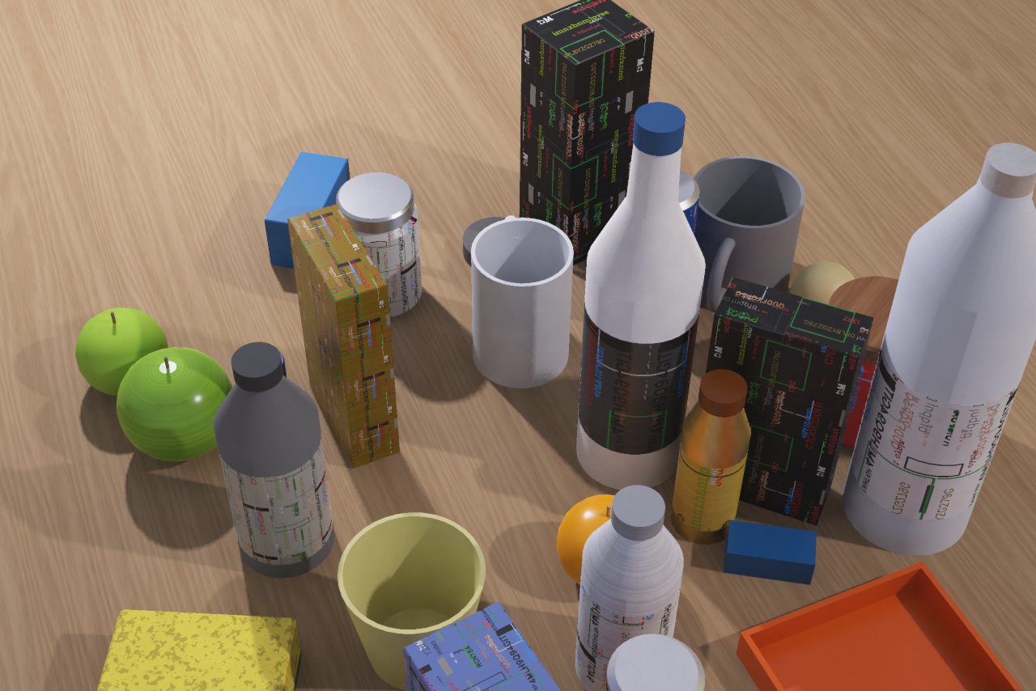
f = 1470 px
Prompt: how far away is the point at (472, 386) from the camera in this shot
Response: It's about 112.3 cm away.

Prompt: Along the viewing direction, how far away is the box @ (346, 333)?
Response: 96.9 cm or so.

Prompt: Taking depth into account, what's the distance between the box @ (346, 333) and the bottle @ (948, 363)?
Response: About 38.2 cm, straight-line.

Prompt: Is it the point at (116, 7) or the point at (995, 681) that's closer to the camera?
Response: The closer one is the point at (995, 681).

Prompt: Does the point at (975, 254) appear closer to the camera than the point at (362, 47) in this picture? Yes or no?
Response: Yes

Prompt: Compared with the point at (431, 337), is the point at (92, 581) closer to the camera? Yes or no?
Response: Yes

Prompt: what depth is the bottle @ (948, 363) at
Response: It's 88.4 cm away.

